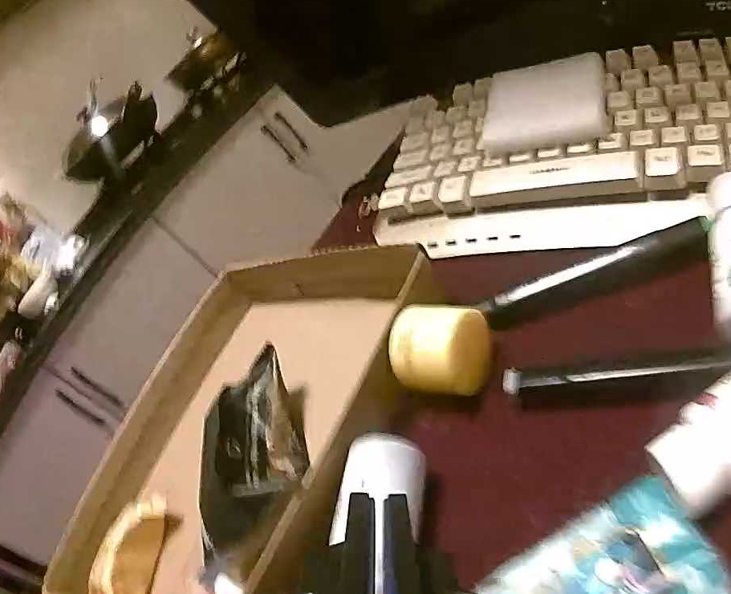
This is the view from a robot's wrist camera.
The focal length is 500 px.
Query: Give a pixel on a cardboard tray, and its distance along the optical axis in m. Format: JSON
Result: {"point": [300, 517], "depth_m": 0.194}
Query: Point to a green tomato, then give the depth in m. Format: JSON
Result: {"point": null, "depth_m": null}
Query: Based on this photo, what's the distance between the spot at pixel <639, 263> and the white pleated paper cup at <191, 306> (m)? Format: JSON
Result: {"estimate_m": null}
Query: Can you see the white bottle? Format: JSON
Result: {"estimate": true}
